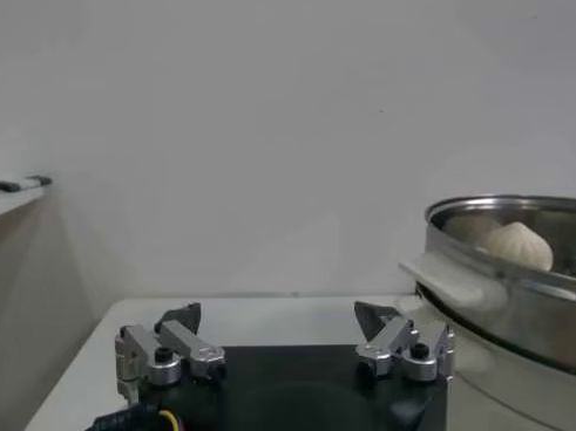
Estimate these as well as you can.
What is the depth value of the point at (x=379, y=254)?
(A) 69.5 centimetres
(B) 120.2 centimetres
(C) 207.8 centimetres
(A)

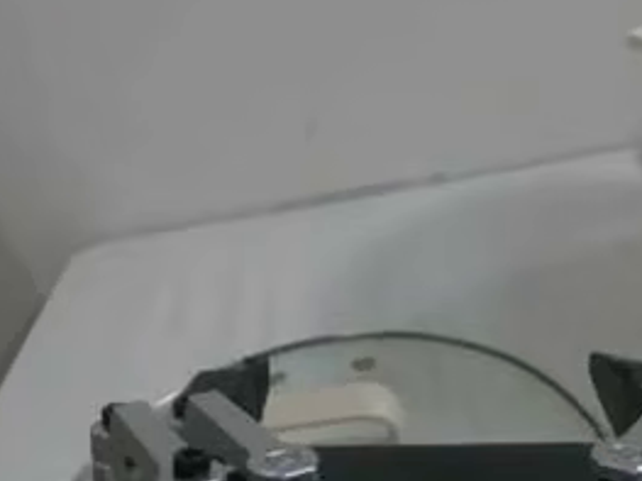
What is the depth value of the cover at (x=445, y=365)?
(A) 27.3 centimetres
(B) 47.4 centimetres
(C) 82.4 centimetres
(B)

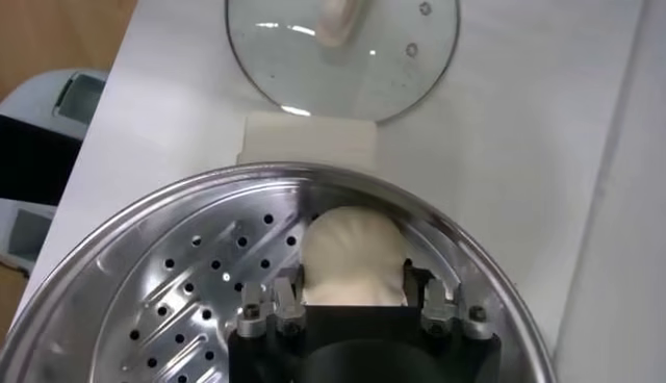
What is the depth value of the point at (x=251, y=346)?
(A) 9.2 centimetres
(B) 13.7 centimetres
(B)

